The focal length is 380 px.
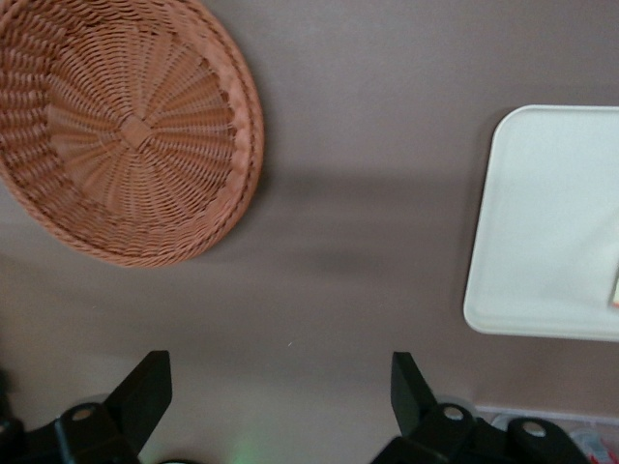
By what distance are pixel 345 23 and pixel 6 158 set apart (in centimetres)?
38.2

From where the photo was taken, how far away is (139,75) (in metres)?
0.395

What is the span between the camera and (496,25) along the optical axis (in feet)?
1.184

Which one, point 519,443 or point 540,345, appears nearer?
point 519,443

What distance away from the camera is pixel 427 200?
1.392ft

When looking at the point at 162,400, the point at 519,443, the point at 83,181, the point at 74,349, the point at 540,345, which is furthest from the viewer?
the point at 74,349

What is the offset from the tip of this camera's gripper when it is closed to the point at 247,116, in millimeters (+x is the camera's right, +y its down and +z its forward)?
(-52, -171, 205)

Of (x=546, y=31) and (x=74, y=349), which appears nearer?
(x=546, y=31)

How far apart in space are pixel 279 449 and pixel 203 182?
0.422 meters

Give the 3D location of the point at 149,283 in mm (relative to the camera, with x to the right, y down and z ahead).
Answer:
(-215, 62, 494)

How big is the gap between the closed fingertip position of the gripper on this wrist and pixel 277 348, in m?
0.363

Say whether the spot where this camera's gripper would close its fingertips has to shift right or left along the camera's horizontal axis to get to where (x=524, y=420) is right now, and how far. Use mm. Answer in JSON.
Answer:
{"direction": "right", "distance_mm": 69}

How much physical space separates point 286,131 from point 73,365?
471 mm

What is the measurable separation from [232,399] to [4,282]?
356mm

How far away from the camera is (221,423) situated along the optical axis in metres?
0.566

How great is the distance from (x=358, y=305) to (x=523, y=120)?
0.278 meters

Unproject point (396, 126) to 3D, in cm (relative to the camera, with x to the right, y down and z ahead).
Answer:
(9.0, -11.9, 40.0)

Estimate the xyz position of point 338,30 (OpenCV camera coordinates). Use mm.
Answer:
(26, -207, 374)

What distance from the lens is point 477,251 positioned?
0.436 meters

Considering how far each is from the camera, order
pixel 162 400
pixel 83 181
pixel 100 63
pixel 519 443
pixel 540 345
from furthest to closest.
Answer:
pixel 540 345 → pixel 83 181 → pixel 100 63 → pixel 162 400 → pixel 519 443

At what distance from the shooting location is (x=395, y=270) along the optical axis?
456mm

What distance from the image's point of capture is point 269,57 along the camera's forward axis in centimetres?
38.7

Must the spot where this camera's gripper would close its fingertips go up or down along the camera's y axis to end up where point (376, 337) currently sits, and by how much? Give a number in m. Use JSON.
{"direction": "down", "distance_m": 0.080}

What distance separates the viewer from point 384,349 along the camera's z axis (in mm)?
496

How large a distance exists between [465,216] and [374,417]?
315 millimetres

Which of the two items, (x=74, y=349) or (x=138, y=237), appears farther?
(x=74, y=349)

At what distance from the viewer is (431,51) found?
37.3 centimetres
